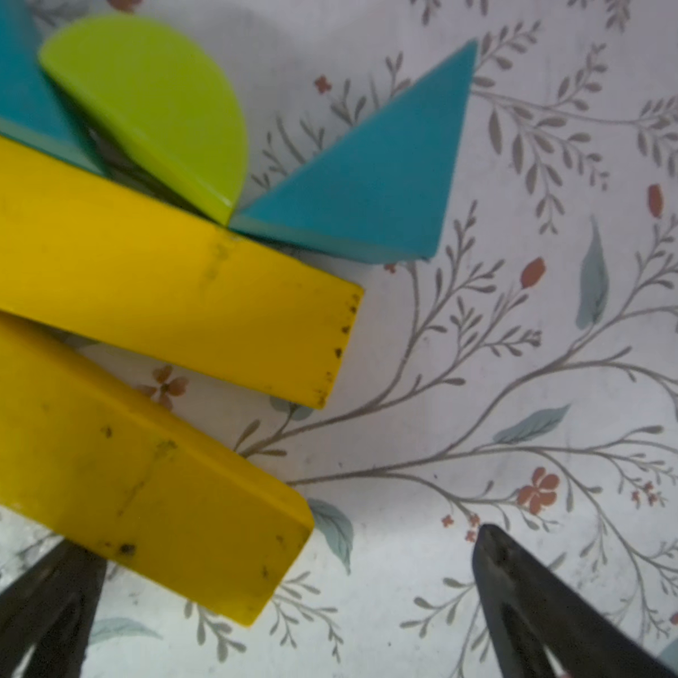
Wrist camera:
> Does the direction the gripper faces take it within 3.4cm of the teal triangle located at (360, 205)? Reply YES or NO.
NO
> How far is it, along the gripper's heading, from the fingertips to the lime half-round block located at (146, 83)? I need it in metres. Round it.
~0.01m
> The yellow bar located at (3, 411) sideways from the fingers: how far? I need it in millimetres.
57mm to the left
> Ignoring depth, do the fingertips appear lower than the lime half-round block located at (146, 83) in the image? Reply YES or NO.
YES
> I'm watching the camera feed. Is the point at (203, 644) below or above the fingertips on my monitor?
below
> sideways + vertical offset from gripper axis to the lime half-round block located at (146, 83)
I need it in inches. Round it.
1in to the left, 4in up
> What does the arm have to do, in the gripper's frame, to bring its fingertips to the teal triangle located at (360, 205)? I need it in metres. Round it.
0.01m to the right, 0.08m up, 0.01m forward
